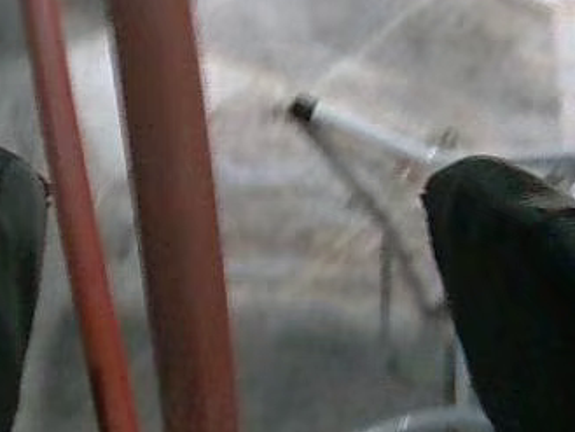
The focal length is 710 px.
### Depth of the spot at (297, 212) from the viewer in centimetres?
The camera is 100.9 cm from the spot at (297, 212).

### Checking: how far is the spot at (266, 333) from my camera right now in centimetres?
Looks like 95.5 cm.

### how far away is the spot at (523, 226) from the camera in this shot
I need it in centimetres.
The depth is 8.2 cm.

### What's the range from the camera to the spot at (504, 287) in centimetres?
Looks like 8.7 cm.

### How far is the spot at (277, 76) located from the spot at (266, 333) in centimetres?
approx 36.3 cm

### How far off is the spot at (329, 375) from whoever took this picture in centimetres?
Its depth is about 100.0 cm.

